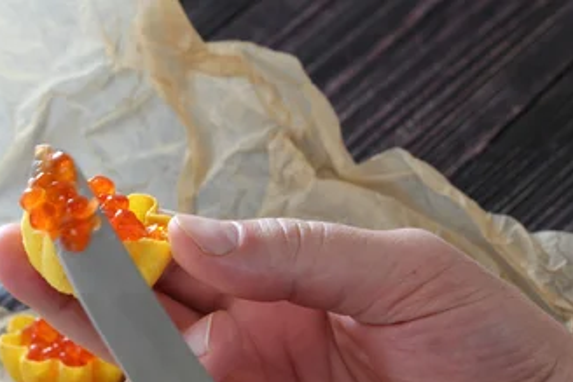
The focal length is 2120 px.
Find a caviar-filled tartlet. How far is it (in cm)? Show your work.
Location: (81, 220)
Endpoints: (21, 199), (170, 246)
Span in pixels = √((170 - 21)² + (246 - 199)²) = 156 px
Actual span ≈ 3.9 cm
Distance from the camera = focal length · actual span / span in pixels = 2120 · 3.9 / 156 = 53.0 cm
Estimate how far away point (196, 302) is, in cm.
59.3
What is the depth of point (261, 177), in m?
0.763
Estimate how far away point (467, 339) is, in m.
0.568
